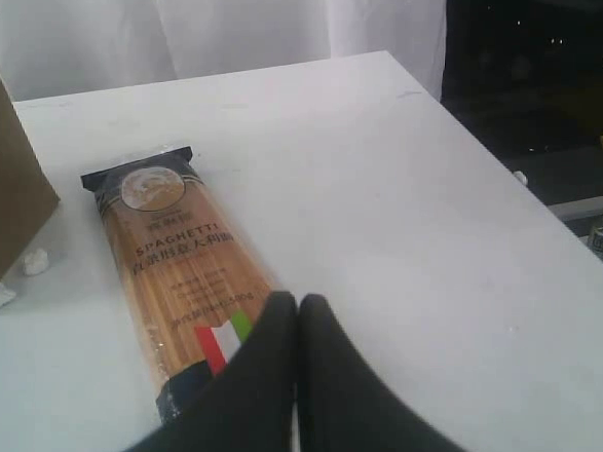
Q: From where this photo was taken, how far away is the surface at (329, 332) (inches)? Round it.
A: roughly 4 inches
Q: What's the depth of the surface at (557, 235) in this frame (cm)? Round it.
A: roughly 38 centimeters
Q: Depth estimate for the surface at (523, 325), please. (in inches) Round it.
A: roughly 13 inches
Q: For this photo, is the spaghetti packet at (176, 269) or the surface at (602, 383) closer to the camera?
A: the surface at (602, 383)
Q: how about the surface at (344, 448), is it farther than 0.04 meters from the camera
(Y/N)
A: Y
